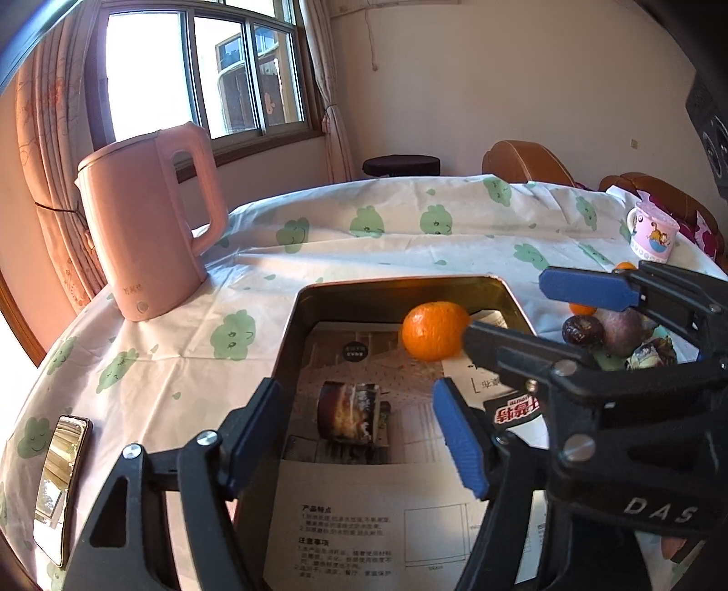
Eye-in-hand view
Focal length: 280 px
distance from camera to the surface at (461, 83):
1.59m.
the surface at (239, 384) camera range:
0.19m.
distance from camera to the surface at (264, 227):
0.35m.
